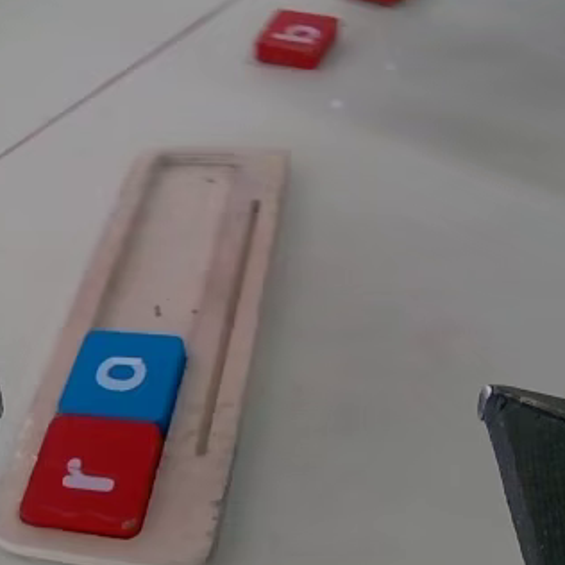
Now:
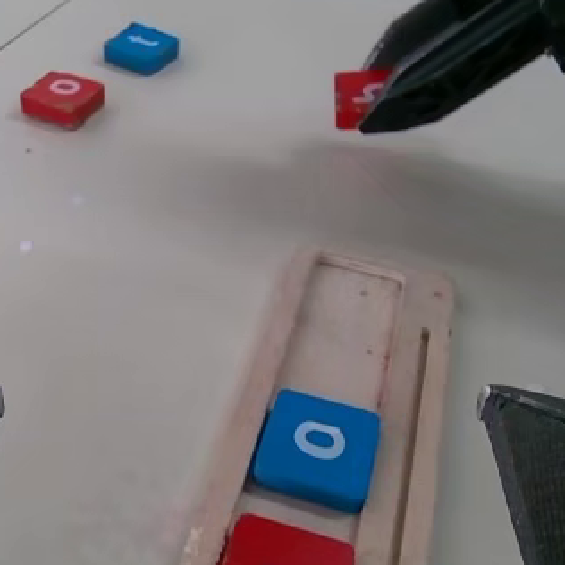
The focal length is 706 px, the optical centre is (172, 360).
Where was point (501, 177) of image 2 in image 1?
out of view
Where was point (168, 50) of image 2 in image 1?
out of view
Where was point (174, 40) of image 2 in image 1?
out of view
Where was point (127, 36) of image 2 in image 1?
out of view
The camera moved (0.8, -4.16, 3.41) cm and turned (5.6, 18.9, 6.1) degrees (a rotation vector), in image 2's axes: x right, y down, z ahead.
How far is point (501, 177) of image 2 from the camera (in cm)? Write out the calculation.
Same point in image 1: out of view, so can't triangulate
Estimated depth ≈ 30.0 cm
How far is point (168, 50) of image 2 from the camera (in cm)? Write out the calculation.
Same point in image 1: out of view, so can't triangulate
Estimated depth ≈ 35.3 cm
